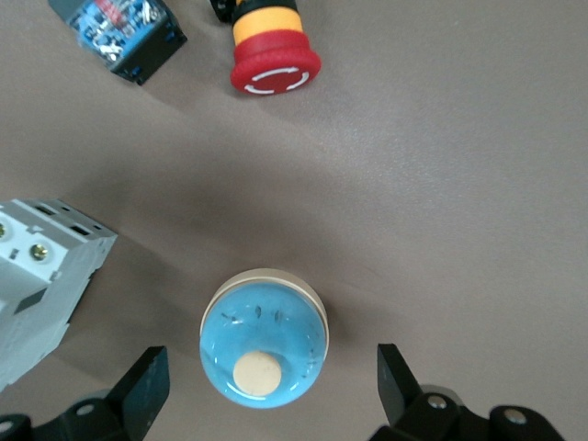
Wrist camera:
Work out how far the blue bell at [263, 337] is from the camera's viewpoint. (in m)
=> 0.148
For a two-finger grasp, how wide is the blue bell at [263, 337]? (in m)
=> 0.058
